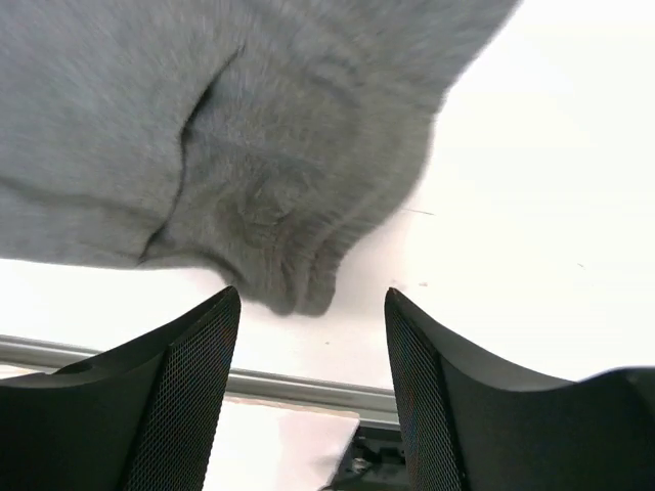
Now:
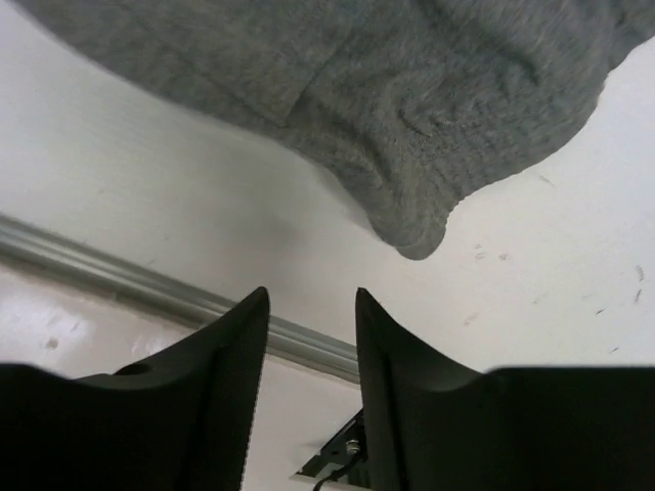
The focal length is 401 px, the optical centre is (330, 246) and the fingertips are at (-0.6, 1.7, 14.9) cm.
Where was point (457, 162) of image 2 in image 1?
[312, 235]
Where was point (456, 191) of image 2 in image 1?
[333, 252]
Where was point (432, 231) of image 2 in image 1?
[314, 293]
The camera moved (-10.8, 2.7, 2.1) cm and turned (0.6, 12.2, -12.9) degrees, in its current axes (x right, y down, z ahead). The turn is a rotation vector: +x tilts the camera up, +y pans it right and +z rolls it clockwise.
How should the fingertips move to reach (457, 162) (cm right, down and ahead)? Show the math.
Match in image 1: (312, 235)
Lens distortion: small
Without the rotation = (312, 235) rotated by (-0.6, -12.2, 12.9) degrees = (228, 225)
Shift in x = 228 − 457 = -229 px
Pixels from centre = 228 − 330 = -102 px
Depth = (focal length × move right − pixels from centre × move ahead) ÷ shift = (401 × (-10.8) − (-102) × 2.1) ÷ (-229) = (-4330.8 − (-214.2)) ÷ (-229) = -4116.6 ÷ (-229) = 18.0 cm
Right of the camera = (x − centre x) × depth ÷ focal length = (457 − 330) × 18.0 ÷ 401 = 5.7 cm
Down from the camera = (y − centre y) × depth ÷ focal length = (162 − 246) × 18.0 ÷ 401 = -3.8 cm
From the fingertips = (right, down, depth) − fingertips = (5.7, -3.8, 18.0) − (-0.6, 1.7, 14.9) = (6.3, -5.5, 3.1) cm
Between the fingers? no
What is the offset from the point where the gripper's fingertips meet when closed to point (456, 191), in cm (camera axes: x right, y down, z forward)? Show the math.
Match in image 1: (333, 252)
Lens distortion: small
Without the rotation = (333, 252) rotated by (-0.6, -12.2, 12.9) degrees = (245, 247)
Shift in x = 245 − 456 = -211 px
Pixels from centre = 245 − 330 = -85 px
Depth = (focal length × move right − pixels from centre × move ahead) ÷ shift = (401 × (-10.8) − (-85) × 2.1) ÷ (-211) = (-4330.8 − (-178.5)) ÷ (-211) = -4152.3 ÷ (-211) = 19.7 cm
Right of the camera = (x − centre x) × depth ÷ focal length = (456 − 330) × 19.7 ÷ 401 = 6.2 cm
Down from the camera = (y − centre y) × depth ÷ focal length = (191 − 246) × 19.7 ÷ 401 = -2.7 cm
From the fingertips = (right, down, depth) − fingertips = (6.2, -2.7, 19.7) − (-0.6, 1.7, 14.9) = (6.8, -4.4, 4.8) cm
Between the fingers? no
